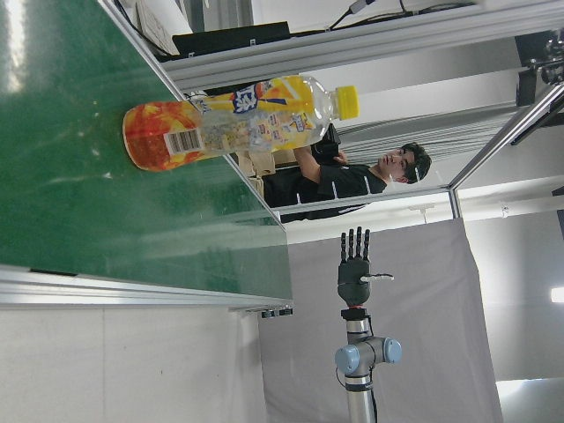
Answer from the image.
Farther one, the point at column 438, row 395 or the point at column 175, row 175?
the point at column 438, row 395
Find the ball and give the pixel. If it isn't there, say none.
none
Give the pixel coordinates of the person. If it isn't there, say none.
column 352, row 177
In this picture, how far from the camera is the point at column 176, row 389? Answer in cm.
86.0 cm
